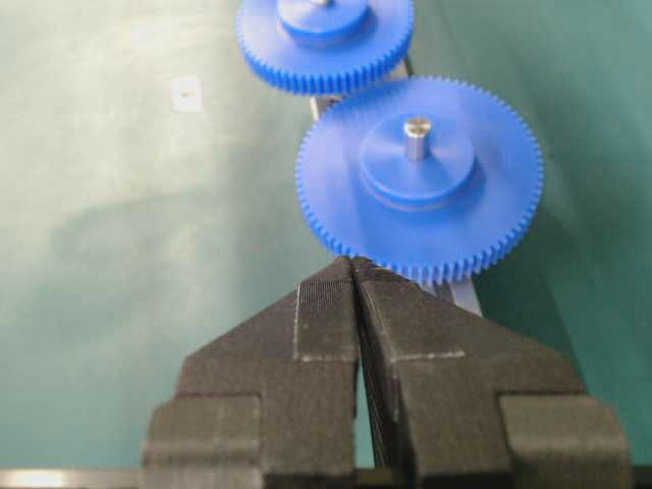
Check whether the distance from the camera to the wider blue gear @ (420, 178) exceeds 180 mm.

Yep

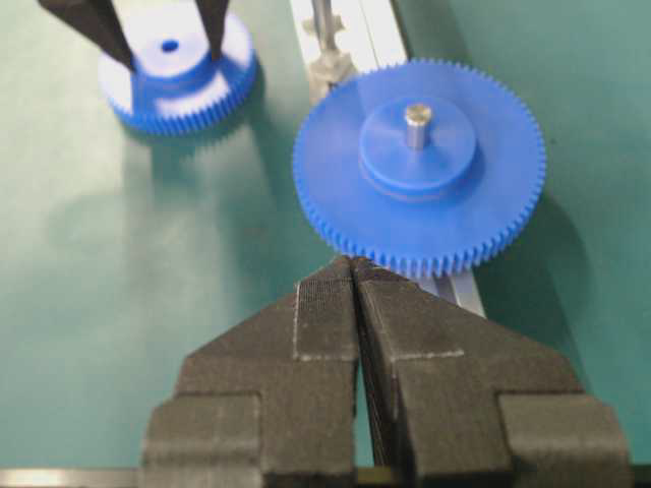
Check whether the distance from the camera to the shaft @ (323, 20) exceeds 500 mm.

Nope

